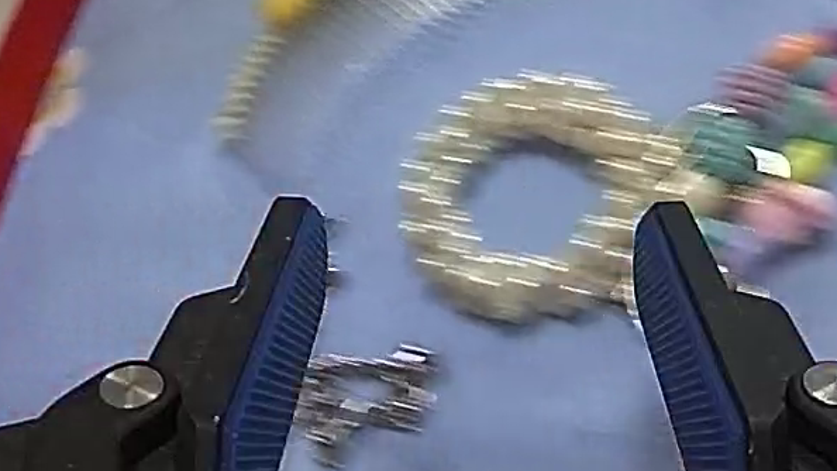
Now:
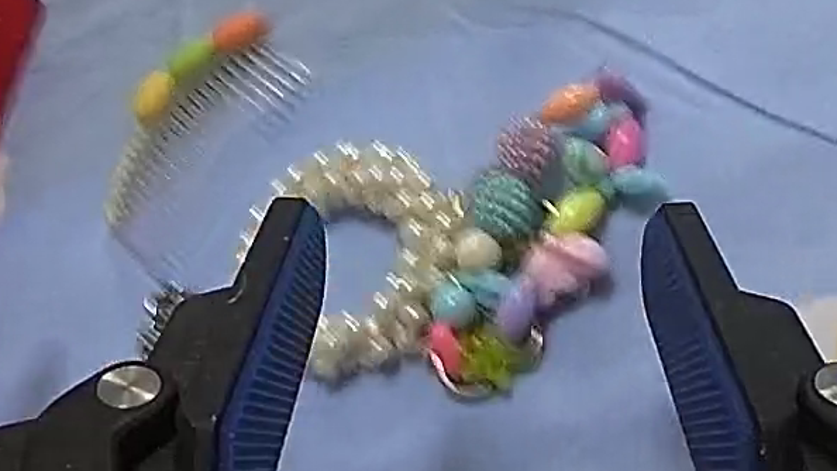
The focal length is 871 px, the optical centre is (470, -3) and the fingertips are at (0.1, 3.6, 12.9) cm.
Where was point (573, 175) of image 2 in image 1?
[798, 124]
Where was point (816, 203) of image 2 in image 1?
out of view
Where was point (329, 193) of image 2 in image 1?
[512, 123]
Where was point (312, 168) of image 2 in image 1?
[489, 95]
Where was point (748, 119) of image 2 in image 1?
out of view
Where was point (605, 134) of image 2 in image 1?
[829, 86]
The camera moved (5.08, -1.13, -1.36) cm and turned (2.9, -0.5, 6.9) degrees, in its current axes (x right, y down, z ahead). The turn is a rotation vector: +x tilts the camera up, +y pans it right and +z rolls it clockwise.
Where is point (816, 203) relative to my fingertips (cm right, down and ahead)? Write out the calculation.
Same point in image 1: out of view, so can't triangulate
Estimated depth ≈ 15.7 cm
Right of the camera ≈ 6.7 cm
Down from the camera ≈ 4.0 cm
Offset = (right, down, depth) - fingertips = (6.7, 4.0, 15.7) - (0.1, 3.6, 12.9) = (6.6, 0.4, 2.8) cm
Would the fingertips close on that exact spot? no
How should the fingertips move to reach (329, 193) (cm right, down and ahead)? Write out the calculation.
Same point in image 1: (512, 123)
Lens distortion: small
With the camera's turn undone = (512, 123) rotated by (-2.9, 0.5, -6.9) degrees = (538, 162)
Disparity in x = 538 - 329 = 209 px
Pixels from centre = 538 - 470 = 68 px
Depth = (focal length · move right - pixels from centre · move ahead) / disparity = (871 · 5.08 - 68 · (-1.36)) / 209 = (4424.68 - (-92.48)) / 209 = 4517.16 / 209 = 21.6 cm
Right of the camera ≈ -3.6 cm
Down from the camera ≈ 5.0 cm
Offset = (right, down, depth) - fingertips = (-3.6, 5.0, 21.6) - (0.1, 3.6, 12.9) = (-3.7, 1.4, 8.7) cm
Would the fingertips close on that exact spot? no
